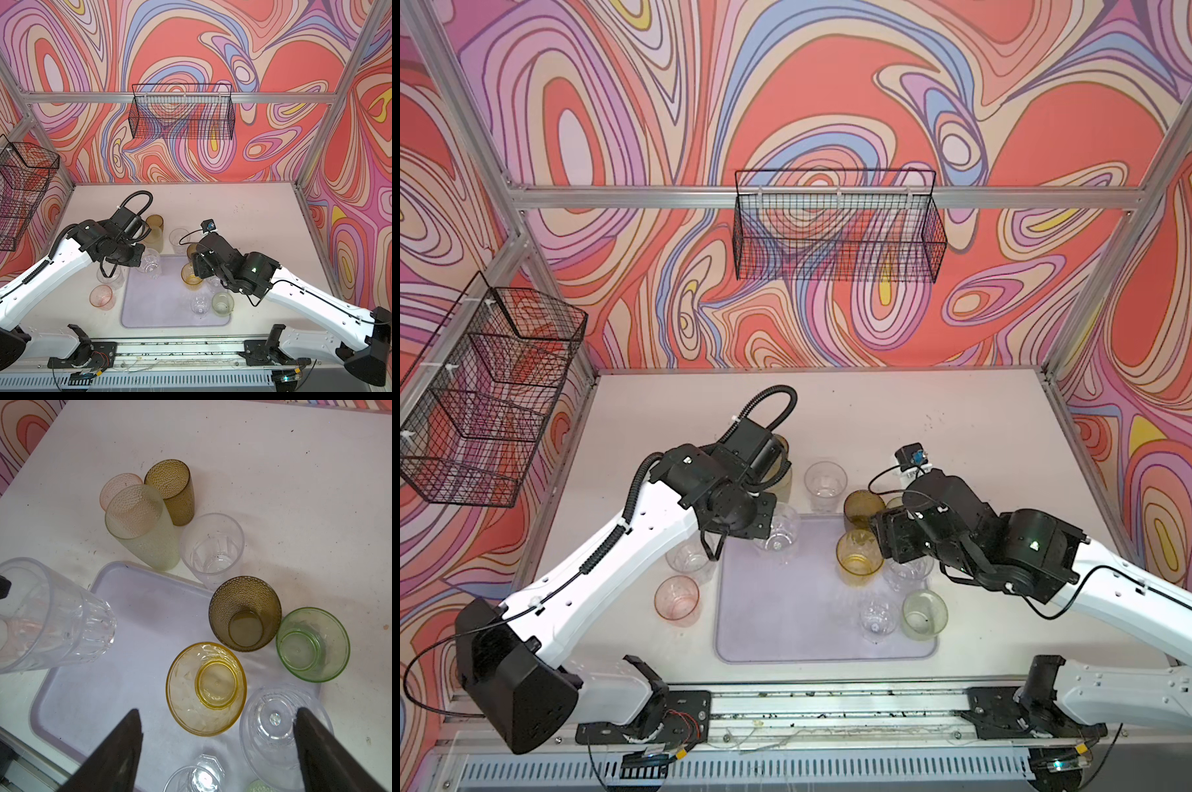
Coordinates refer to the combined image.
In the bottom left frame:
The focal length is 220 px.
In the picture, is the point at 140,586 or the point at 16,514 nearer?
the point at 140,586

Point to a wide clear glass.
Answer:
[277,726]

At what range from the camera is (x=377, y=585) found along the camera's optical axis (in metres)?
0.29

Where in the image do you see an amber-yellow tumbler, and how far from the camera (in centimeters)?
(207, 688), 30.5 centimeters

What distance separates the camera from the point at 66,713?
0.34m

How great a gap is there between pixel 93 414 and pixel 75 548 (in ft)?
1.17

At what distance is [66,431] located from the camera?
56.6cm

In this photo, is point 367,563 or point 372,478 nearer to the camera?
point 367,563

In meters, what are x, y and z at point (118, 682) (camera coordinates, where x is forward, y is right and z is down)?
(0.340, -0.114, 0.122)

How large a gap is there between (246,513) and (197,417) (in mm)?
265

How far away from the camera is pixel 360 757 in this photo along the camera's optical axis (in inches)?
9.64

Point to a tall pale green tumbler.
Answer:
(144, 529)

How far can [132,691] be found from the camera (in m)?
0.33

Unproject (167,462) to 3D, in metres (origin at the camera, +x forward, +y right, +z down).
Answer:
(0.351, -0.043, -0.197)

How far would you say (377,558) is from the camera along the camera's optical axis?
30.7 centimetres

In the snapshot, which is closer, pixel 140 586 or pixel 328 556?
pixel 328 556

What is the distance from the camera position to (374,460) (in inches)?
14.00

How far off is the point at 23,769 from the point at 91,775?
39.3cm

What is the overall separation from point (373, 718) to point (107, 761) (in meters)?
0.32

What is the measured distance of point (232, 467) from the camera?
419mm
